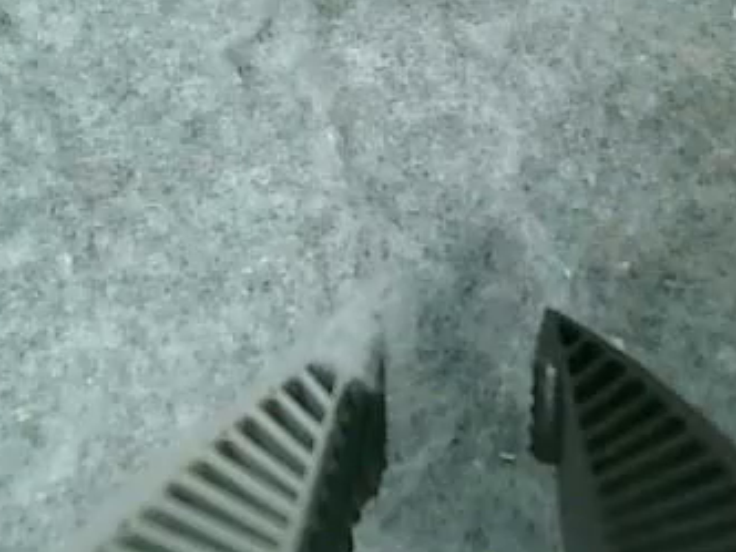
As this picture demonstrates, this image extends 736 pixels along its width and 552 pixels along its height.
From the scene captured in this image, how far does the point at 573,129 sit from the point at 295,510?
94 mm

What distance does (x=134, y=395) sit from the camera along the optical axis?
16.5cm

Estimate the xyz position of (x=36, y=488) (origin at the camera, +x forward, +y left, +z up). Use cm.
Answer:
(16.3, 5.1, -3.2)

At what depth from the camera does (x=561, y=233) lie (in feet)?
0.534

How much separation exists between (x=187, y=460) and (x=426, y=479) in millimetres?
62

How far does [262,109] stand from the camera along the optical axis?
0.173m

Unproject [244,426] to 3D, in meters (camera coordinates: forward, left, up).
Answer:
(0.110, 0.013, -0.016)

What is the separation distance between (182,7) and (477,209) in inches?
2.53

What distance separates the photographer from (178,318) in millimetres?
167

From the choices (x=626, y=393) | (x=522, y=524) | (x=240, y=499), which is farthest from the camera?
(x=522, y=524)

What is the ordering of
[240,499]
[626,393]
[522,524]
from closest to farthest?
[240,499] → [626,393] → [522,524]

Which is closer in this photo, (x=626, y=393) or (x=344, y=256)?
(x=626, y=393)

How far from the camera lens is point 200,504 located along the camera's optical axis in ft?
0.320

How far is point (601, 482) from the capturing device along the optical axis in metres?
0.105

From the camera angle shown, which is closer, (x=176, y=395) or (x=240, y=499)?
(x=240, y=499)

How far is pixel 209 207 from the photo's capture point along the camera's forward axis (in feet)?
0.558

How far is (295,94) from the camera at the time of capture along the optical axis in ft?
0.567

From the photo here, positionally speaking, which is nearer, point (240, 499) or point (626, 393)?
point (240, 499)

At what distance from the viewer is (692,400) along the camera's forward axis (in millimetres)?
156

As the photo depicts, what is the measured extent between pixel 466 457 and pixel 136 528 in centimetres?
7.3

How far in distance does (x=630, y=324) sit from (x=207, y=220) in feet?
0.235

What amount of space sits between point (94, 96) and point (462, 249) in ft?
0.228

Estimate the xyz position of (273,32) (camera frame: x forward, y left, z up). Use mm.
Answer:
(176, 17, 43)
